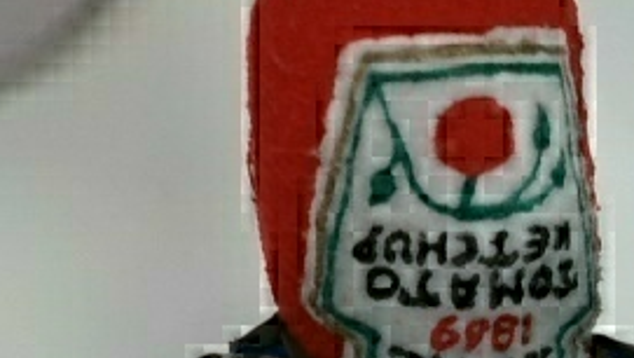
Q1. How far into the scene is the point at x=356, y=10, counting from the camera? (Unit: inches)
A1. 4.8

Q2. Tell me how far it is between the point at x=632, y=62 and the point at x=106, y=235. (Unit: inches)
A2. 9.3

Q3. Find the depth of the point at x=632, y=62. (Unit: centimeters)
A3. 32.0

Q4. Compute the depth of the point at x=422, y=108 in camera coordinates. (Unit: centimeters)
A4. 12.3

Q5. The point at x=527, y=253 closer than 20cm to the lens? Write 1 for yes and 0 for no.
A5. 1

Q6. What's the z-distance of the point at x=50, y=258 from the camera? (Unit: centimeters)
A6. 29.4

